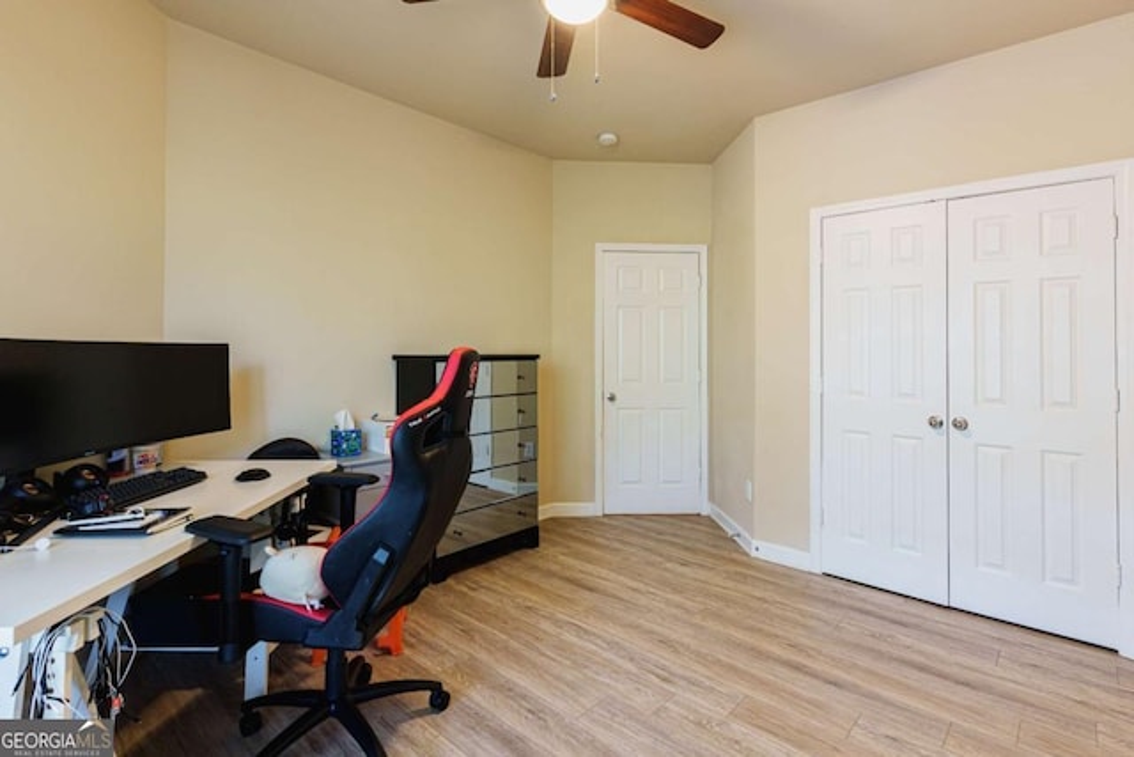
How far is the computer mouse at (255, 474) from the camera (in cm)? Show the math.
Opposite edges: (235, 477), (271, 474)
Physical span ≈ 13.9 cm
Span in the image = sqrt((271 - 235)^2 + (477 - 474)^2) = 36 px
Focal length ≈ 530 px
Depth = focal length * physical span / span in the image = 530 * 13.9 / 36 = 204.6 cm
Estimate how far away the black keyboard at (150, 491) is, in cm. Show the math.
Opposite edges: (109, 505), (205, 472)
Physical span ≈ 35.5 cm
Span in the image = sqrt((205 - 109)^2 + (505 - 472)^2) = 102 px
Depth = focal length * physical span / span in the image = 530 * 35.5 / 102 = 184.5 cm
